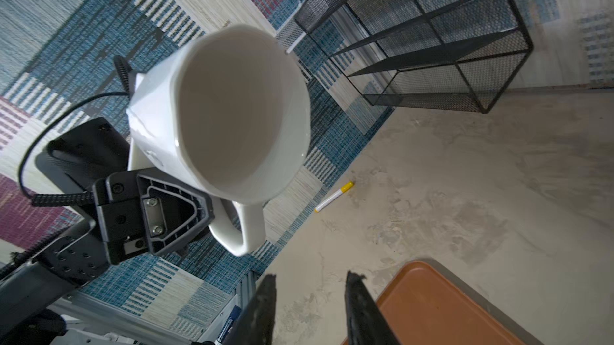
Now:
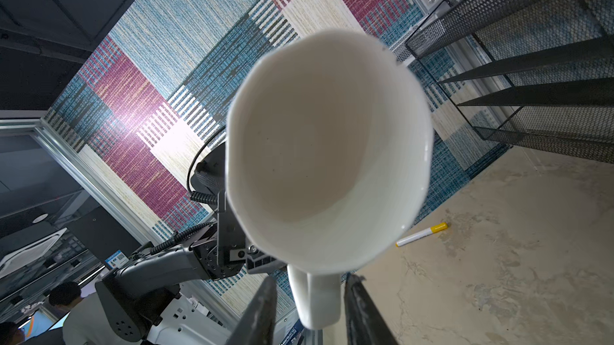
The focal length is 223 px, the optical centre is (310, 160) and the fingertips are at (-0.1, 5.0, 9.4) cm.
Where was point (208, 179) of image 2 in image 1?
[67, 164]
